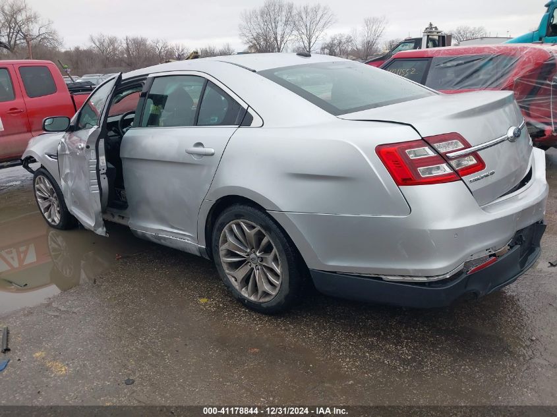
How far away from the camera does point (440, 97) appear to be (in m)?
3.18

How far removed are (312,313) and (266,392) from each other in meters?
0.83

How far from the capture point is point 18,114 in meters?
6.93

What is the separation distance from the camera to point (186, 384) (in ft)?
8.10

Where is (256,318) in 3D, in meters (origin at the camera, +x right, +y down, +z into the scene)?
(-0.14, 0.73, 3.09)

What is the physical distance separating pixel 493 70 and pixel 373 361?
4.99 m

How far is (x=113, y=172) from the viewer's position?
4.01 meters

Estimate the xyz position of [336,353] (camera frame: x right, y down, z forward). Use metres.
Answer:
(0.33, 0.83, 2.67)

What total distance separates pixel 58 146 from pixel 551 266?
443 centimetres

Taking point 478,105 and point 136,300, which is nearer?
point 478,105

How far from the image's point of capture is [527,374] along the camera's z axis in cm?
237

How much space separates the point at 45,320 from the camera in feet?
10.6

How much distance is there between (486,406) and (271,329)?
4.19 ft

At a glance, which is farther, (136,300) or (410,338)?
(136,300)

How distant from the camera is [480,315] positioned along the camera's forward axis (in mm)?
2945

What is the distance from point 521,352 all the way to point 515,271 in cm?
45

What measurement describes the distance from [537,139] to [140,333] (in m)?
5.37

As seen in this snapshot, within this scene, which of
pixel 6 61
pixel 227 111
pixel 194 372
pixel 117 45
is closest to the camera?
pixel 194 372

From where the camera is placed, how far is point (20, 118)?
694 cm

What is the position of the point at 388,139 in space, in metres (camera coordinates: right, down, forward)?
(0.54, -0.34, 2.29)

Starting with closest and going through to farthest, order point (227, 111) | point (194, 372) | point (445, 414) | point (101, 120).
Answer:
point (445, 414) < point (194, 372) < point (227, 111) < point (101, 120)

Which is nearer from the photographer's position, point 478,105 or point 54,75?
point 478,105

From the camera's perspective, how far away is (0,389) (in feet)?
8.24
